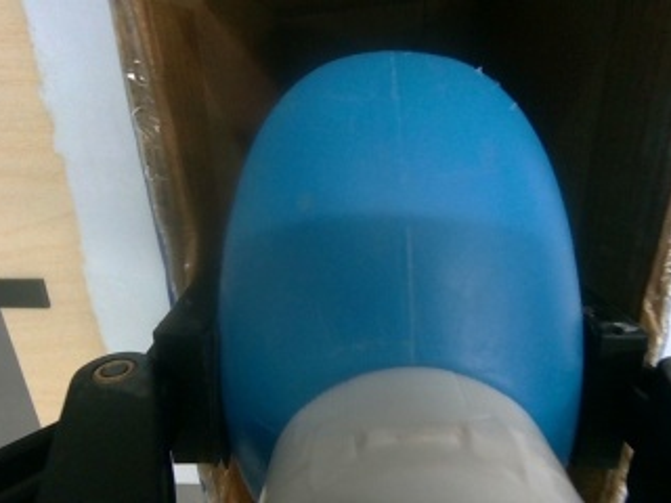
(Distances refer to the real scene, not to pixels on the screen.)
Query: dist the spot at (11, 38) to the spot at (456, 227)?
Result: Somewhere around 29.0 cm.
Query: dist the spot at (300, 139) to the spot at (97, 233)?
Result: Somewhere around 24.1 cm.
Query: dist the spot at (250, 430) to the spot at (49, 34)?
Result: Somewhere around 25.6 cm.
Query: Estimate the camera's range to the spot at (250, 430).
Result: Looks like 7.1 cm.
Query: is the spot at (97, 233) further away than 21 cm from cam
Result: yes
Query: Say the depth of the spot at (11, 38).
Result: Around 24.8 cm.
